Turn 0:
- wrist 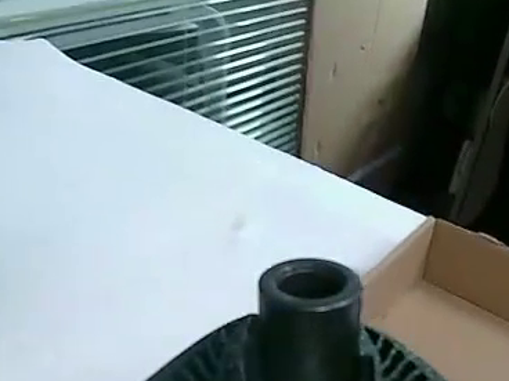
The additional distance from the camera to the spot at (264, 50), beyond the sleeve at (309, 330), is 96 centimetres.
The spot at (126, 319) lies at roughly 37 centimetres from the camera.
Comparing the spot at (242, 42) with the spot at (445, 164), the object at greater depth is the spot at (445, 164).
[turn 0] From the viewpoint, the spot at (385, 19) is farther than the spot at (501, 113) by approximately 21 centimetres.
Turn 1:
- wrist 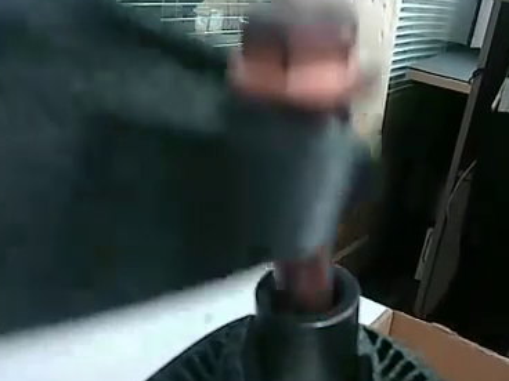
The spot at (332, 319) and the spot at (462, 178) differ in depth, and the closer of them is the spot at (332, 319).
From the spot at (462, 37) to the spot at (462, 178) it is 89 centimetres.
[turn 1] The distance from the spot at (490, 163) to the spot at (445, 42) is 94 centimetres.
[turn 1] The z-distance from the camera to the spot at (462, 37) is 181 centimetres.
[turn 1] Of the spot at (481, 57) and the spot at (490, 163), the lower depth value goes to the spot at (490, 163).
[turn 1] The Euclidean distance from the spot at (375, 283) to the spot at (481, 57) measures 87 centimetres.
